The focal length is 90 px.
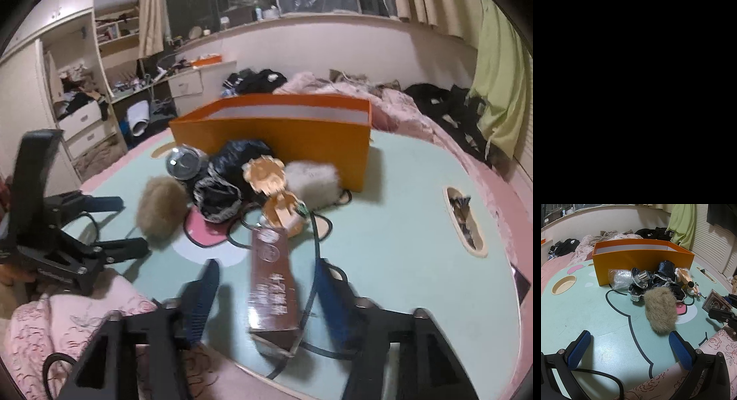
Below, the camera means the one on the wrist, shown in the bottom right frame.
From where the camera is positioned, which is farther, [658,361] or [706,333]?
[706,333]

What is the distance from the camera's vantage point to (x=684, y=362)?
0.064 m

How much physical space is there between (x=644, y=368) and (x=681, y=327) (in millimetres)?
77

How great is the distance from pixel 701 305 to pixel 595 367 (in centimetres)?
20.4

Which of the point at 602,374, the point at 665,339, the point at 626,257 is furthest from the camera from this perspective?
the point at 626,257

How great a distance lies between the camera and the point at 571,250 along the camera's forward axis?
77.1cm

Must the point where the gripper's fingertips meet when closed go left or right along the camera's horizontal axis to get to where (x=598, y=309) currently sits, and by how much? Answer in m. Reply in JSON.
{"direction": "left", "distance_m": 0.049}

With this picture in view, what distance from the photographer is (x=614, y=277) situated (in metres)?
0.151

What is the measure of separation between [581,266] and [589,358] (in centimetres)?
25.7

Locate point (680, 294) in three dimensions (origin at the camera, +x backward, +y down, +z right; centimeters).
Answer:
(-14.1, -1.2, 6.8)

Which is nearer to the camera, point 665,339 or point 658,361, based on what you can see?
point 658,361

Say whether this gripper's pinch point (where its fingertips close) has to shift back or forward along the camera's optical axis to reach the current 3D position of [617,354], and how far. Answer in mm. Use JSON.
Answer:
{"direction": "back", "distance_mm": 37}

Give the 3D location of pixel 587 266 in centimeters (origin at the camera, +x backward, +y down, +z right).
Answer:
(-22.5, -10.3, -14.3)

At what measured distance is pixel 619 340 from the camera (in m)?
0.104

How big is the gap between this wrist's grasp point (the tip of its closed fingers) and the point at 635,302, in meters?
0.043

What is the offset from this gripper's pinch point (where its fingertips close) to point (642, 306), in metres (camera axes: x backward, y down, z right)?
(-0.015, -0.033, 0.019)

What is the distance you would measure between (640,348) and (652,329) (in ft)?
0.099

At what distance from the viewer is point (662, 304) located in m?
0.102

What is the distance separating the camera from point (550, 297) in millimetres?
139

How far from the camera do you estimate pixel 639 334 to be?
0.370 ft

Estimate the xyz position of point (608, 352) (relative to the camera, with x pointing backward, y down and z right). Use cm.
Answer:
(-9.2, 5.8, -3.5)

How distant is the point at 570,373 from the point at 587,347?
0.179 ft

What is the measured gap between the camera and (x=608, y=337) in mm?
105

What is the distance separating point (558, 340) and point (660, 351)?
14.3 centimetres

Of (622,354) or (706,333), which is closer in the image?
(622,354)

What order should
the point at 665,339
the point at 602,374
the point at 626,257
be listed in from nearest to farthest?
the point at 602,374 < the point at 665,339 < the point at 626,257

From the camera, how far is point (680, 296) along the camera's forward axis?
0.140 meters
